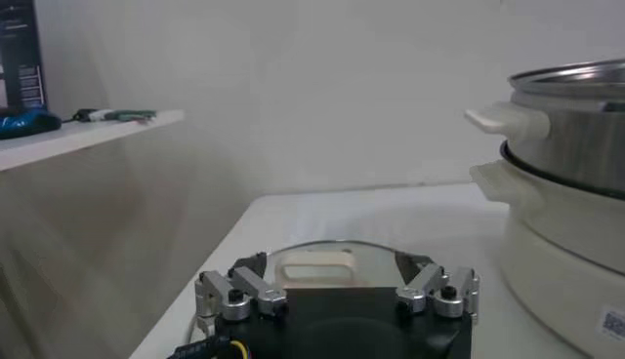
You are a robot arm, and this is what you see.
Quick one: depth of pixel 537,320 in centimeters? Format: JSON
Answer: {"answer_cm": 30.3}
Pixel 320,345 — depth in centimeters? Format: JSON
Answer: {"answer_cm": 13.1}
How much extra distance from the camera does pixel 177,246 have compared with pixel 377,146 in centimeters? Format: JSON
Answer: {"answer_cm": 15.5}
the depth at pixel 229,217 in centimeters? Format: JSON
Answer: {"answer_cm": 75.7}
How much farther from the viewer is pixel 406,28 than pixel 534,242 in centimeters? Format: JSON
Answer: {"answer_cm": 29.4}
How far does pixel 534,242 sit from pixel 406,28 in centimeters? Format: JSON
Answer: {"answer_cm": 44.2}
